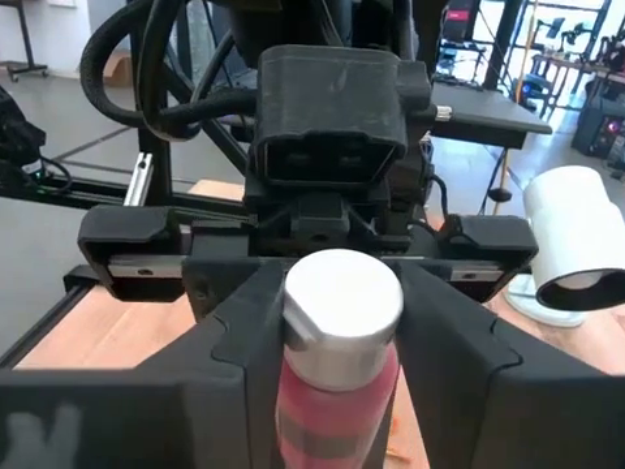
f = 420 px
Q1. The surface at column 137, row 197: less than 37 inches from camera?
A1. yes

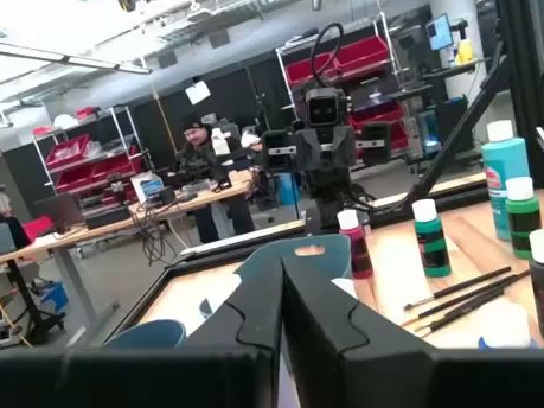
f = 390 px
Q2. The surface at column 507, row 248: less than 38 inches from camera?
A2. yes

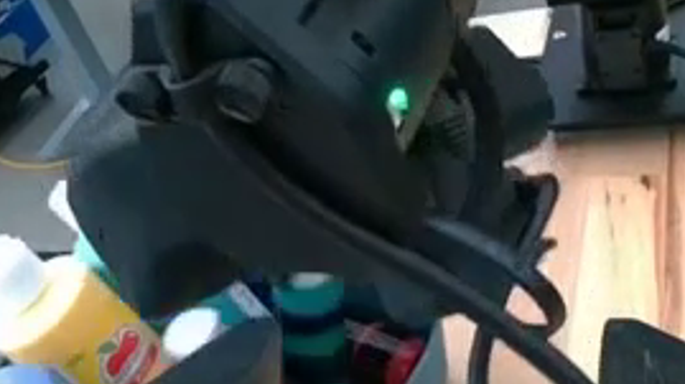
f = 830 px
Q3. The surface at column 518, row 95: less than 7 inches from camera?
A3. no

